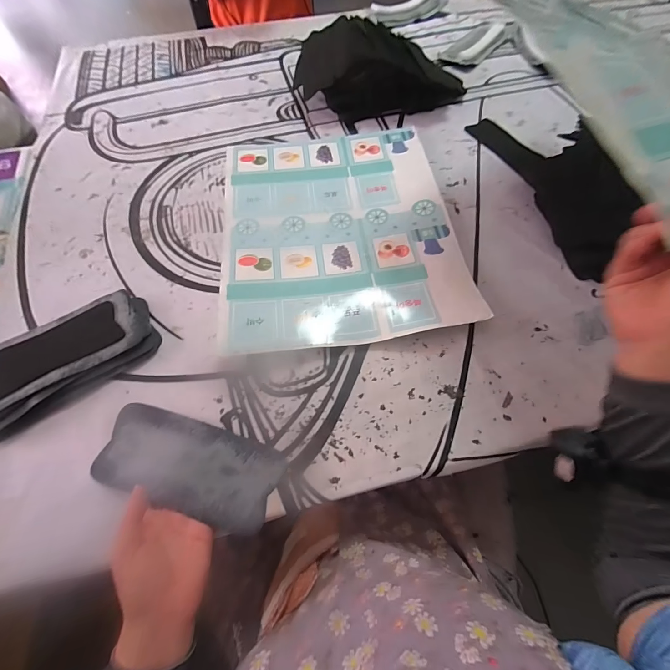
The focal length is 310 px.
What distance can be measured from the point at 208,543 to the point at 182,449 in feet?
0.350

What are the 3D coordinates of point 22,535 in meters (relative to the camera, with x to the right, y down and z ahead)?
(-0.366, 0.234, 0.366)

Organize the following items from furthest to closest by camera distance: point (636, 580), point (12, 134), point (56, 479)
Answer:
point (12, 134) → point (56, 479) → point (636, 580)

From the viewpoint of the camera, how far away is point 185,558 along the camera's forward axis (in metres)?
0.320

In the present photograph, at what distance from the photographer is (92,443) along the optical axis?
402mm

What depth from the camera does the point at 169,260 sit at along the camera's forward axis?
51.9 centimetres

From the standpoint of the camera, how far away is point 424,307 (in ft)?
1.520

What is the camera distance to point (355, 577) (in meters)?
0.343

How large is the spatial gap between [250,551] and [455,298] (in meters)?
0.520

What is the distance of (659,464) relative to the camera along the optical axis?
269 mm

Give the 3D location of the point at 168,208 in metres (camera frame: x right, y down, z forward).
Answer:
(-0.302, -0.229, 0.568)

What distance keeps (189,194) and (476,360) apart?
0.578 m

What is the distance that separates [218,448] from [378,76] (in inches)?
28.83

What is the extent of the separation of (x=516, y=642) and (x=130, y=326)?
0.530 m

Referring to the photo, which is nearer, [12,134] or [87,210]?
[87,210]

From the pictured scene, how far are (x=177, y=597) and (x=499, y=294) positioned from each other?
554mm

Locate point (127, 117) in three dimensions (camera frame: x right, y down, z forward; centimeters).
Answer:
(-46.1, -48.3, 69.6)

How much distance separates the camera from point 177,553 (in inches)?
12.50

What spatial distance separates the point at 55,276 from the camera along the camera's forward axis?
1.638 feet

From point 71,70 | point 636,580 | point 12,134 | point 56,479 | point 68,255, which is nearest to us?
point 636,580

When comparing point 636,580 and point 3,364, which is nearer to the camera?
point 636,580

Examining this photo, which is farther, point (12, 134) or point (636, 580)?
point (12, 134)

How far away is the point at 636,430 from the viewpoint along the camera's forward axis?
275 mm
